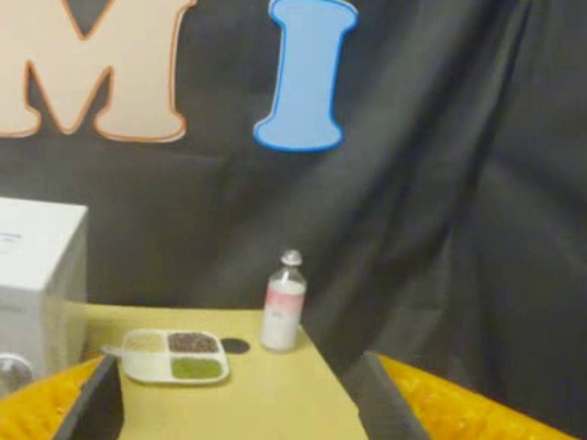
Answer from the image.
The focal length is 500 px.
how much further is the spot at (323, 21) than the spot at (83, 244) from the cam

I'd say 0.11 m.

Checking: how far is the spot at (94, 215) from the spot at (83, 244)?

Around 0.15 m, point to point.

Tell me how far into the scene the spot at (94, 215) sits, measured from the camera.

0.77 m.

